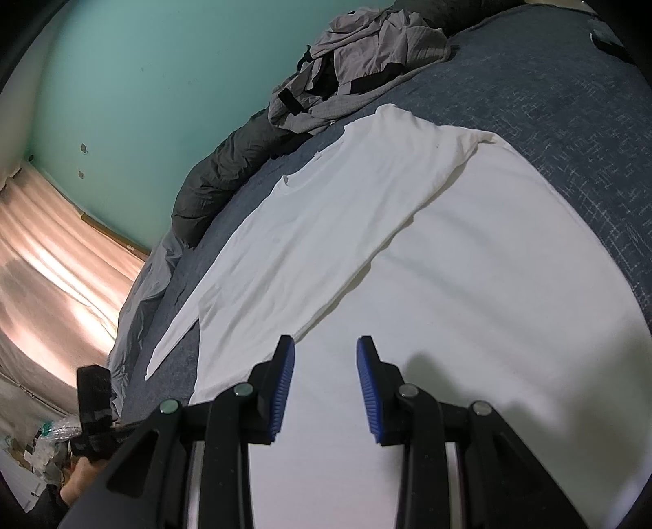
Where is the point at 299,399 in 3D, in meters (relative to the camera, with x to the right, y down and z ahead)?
(-0.021, 0.098, 0.185)

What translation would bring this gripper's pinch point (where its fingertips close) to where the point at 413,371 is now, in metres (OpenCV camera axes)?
(0.052, 0.019, 0.005)

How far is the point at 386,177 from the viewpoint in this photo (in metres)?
0.250

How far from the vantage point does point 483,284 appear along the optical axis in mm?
127

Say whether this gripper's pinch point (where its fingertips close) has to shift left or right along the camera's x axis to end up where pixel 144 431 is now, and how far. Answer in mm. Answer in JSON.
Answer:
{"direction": "left", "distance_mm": 59}

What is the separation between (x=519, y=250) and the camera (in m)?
0.115

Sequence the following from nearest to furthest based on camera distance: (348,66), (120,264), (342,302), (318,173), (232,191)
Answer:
(342,302)
(318,173)
(348,66)
(232,191)
(120,264)

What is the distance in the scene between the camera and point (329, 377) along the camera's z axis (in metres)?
0.177

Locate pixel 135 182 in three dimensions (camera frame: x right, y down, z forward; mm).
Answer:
(-1295, -656, 1256)

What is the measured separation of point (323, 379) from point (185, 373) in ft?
1.176

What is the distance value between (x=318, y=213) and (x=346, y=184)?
54mm

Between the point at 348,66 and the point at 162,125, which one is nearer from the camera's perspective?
the point at 348,66

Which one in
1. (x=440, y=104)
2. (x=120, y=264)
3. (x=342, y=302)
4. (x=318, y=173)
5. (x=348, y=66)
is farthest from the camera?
(x=120, y=264)

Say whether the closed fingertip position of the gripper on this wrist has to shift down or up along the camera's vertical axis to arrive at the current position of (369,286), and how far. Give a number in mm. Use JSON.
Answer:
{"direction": "up", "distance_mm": 30}

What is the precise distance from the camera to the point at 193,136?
106.0 cm

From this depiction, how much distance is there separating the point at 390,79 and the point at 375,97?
0.065 meters

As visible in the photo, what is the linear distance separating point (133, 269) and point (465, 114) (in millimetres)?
2235

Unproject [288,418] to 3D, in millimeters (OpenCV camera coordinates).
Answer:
(-30, 115, 181)

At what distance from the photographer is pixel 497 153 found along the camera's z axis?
0.156 meters

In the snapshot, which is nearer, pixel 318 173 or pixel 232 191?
pixel 318 173

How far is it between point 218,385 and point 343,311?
208 mm

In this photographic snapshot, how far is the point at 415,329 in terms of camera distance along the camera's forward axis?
0.485 ft

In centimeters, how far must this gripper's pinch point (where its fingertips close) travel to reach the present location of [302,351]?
9.0

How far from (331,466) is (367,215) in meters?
0.219

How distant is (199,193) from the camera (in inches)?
36.16

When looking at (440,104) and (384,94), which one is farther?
(384,94)

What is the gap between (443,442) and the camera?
2.03 inches
